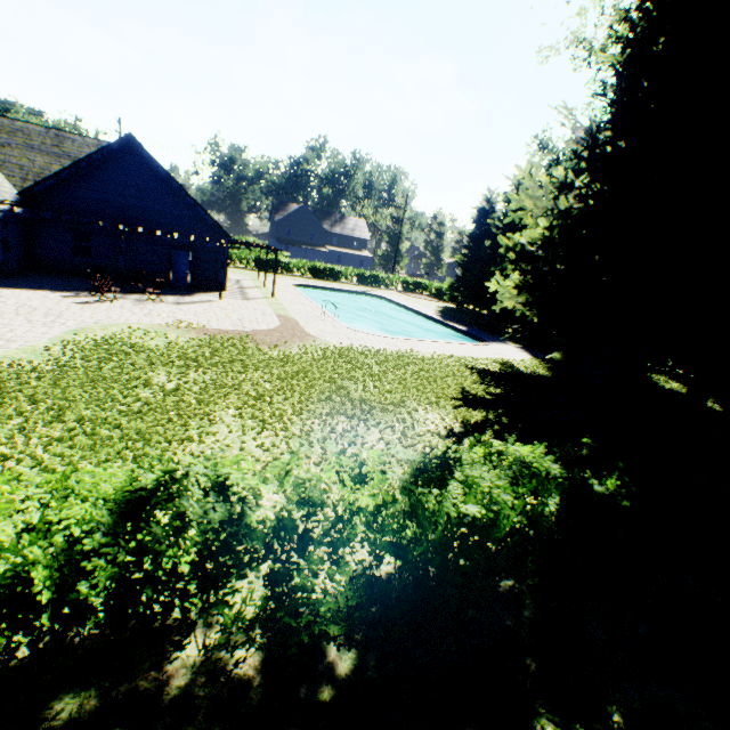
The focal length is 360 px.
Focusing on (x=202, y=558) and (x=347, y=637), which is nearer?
(x=202, y=558)

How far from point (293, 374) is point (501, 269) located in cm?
2867

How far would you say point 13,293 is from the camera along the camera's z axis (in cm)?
1478

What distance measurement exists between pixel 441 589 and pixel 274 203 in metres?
83.5

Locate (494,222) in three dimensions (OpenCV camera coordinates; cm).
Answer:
(1260, -1382, 3553)

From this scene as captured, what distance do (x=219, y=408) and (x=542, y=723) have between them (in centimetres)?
739

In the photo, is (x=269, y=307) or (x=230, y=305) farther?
(x=269, y=307)

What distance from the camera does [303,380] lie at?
1103 cm

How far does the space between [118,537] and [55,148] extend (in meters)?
28.3

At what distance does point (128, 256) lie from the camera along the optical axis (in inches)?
842

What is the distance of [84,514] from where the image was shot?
115 inches

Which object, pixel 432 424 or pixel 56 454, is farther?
pixel 432 424

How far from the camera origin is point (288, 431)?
7883 millimetres

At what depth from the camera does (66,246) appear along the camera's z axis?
796 inches

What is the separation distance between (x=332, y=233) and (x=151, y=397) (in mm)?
75884

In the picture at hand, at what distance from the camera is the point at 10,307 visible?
13.0m

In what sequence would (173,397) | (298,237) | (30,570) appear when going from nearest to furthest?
(30,570), (173,397), (298,237)

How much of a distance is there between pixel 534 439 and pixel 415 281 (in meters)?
41.7

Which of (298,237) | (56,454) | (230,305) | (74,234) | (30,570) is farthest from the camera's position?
(298,237)

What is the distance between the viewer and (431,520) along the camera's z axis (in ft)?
12.1

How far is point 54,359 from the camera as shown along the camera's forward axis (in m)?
9.38

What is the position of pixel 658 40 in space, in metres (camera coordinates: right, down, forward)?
(9.76, -10.79, 12.13)

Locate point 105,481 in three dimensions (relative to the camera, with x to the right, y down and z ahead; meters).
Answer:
(-2.22, 1.00, 3.13)
